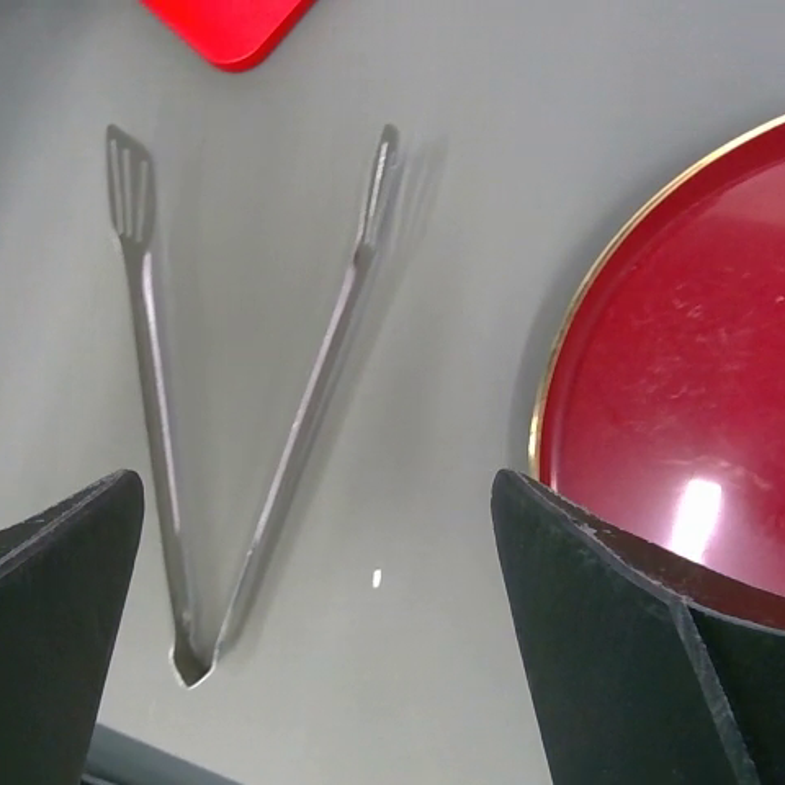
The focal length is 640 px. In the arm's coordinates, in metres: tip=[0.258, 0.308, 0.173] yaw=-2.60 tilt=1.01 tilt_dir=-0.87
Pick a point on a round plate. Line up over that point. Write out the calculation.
Round plate: at (694, 421)
Going straight down, the gripper lands at: (402, 478)
Error right in the image ~ 0.126 m
Error up in the image ~ 0.026 m
Image right, in the arm's axes = (cos(yaw), sin(yaw)) = (cos(-2.60), sin(-2.60)) = (-0.857, -0.516)
Image up, in the arm's axes = (-sin(yaw), cos(yaw)) = (0.516, -0.857)
Move = error right * image right + error up * image up = 0.126 * (-0.857, -0.516) + 0.026 * (0.516, -0.857) = (-0.095, -0.087) m
Goal = tip + move = (0.258, 0.308) + (-0.095, -0.087) = (0.163, 0.221) m
Length of the move = sqrt((-0.095)**2 + (-0.087)**2) = 0.129 m
Lined up already (within 0.02 m)? 0.129 >= 0.02, so no
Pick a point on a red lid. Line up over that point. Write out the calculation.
Red lid: at (231, 33)
Going straight down, the gripper lands at: (402, 478)
Error right in the image ~ -0.085 m
Error up in the image ~ 0.230 m
Image right, in the arm's axes = (cos(yaw), sin(yaw)) = (cos(-2.60), sin(-2.60)) = (-0.857, -0.516)
Image up, in the arm's axes = (-sin(yaw), cos(yaw)) = (0.516, -0.857)
Move = error right * image right + error up * image up = -0.085 * (-0.857, -0.516) + 0.230 * (0.516, -0.857) = (0.192, -0.153) m
Goal = tip + move = (0.258, 0.308) + (0.192, -0.153) = (0.450, 0.155) m
Length of the move = sqrt(0.192**2 + (-0.153)**2) = 0.246 m
Lined up already (within 0.02 m)? 0.246 >= 0.02, so no
